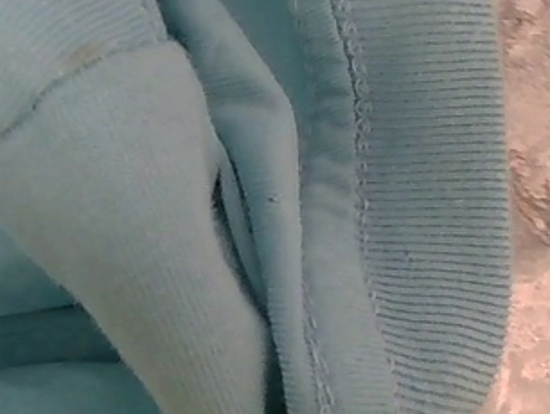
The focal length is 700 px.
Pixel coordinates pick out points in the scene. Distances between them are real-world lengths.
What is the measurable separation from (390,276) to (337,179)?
0.49 inches

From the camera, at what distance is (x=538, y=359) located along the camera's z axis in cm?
29.5

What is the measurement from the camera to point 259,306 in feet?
0.23

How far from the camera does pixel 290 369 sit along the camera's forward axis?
6.5 cm

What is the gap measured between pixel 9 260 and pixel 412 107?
134 mm

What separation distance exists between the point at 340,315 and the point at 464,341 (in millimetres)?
13

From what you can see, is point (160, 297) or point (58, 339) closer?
point (160, 297)

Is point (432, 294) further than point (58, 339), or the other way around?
point (58, 339)

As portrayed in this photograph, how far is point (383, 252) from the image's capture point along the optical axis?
0.240 ft

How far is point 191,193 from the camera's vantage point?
71 millimetres

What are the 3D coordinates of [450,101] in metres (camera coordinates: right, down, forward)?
(0.019, -0.011, 0.074)

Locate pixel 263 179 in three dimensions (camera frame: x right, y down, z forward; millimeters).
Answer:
(-1, -3, 72)

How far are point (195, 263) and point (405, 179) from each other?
2.4 centimetres

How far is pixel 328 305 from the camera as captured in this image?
0.227 ft

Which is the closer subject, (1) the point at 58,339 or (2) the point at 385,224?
(2) the point at 385,224

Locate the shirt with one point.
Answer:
[13,252]

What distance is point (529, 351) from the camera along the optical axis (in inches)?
11.49

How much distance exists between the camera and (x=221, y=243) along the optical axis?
70 mm
